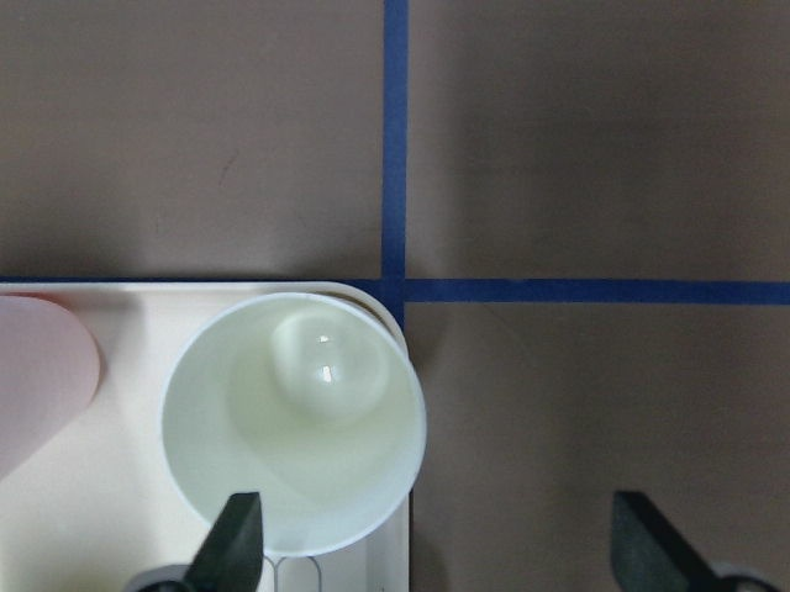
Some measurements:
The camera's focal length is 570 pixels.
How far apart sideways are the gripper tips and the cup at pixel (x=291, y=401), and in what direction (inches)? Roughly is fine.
2 in to the left

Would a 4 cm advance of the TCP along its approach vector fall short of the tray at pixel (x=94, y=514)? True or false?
true

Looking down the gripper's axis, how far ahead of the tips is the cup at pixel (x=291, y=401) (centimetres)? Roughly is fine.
roughly 8 cm

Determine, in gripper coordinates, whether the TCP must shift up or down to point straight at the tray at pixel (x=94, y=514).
down

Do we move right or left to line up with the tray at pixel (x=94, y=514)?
left

